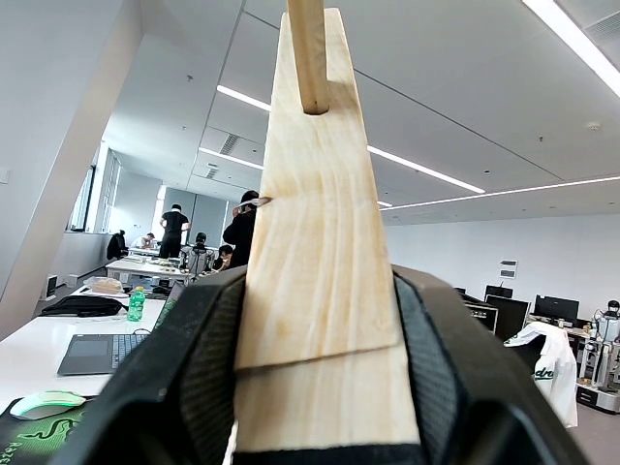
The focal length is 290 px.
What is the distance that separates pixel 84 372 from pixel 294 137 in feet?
3.248

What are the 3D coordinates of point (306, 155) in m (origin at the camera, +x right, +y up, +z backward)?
(-0.004, 0.036, -0.108)

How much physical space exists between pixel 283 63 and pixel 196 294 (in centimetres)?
12.5

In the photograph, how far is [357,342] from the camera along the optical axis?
73 millimetres

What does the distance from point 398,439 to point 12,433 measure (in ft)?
2.617

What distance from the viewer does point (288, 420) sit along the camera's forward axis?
67mm

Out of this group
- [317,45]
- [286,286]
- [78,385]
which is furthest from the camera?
[78,385]

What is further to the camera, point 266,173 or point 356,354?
point 266,173

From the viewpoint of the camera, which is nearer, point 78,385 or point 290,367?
point 290,367

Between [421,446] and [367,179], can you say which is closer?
[421,446]

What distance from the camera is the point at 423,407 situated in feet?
0.210

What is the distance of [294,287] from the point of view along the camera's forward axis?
0.267ft

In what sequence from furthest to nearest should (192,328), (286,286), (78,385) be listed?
1. (78,385)
2. (286,286)
3. (192,328)

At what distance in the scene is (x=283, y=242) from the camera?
8.9 cm

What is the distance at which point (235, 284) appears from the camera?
7.7 centimetres

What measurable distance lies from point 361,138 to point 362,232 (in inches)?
1.69

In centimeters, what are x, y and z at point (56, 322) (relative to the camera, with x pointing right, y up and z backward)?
(-101.7, -26.7, -114.7)

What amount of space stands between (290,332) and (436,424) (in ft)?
0.123

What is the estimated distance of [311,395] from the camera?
69mm

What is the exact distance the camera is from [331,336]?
0.244 feet

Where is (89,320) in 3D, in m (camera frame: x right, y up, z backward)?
(-0.955, -0.279, -1.237)

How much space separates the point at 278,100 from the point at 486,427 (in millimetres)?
130

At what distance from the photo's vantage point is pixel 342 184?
10.0 centimetres
